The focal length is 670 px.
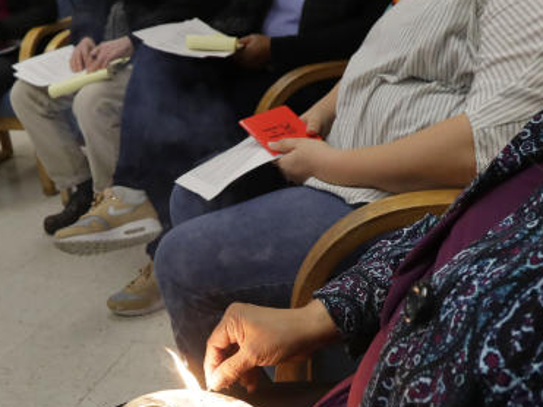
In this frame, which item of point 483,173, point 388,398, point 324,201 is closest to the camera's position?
point 388,398

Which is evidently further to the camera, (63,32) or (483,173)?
(63,32)

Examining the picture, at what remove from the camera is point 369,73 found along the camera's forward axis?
1.52m

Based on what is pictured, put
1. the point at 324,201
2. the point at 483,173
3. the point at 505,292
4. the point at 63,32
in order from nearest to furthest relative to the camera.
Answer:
the point at 505,292
the point at 483,173
the point at 324,201
the point at 63,32

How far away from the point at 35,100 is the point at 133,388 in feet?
4.88

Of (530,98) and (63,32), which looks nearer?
(530,98)

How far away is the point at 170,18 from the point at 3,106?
0.96 m

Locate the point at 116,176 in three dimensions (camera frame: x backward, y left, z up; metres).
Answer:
(-2.13, 0.50, 0.08)

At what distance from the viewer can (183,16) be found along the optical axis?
267 cm

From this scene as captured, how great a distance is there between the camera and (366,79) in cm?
153

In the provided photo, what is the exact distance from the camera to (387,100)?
146cm

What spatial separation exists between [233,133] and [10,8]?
1.79 metres

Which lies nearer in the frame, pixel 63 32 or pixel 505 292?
pixel 505 292

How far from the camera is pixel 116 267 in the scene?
2508mm

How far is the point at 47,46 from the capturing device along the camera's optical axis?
10.5ft

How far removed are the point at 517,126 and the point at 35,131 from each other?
2125mm

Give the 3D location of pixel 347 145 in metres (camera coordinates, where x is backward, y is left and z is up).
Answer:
(-1.54, -0.16, 0.12)

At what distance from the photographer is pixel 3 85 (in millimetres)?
3018

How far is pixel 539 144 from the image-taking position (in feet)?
2.64

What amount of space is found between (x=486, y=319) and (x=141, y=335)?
1692 millimetres

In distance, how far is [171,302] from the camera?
1.42 meters

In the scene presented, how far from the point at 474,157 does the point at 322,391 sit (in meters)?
0.49

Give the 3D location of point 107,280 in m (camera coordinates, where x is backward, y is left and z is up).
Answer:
(-2.41, 0.61, -0.29)
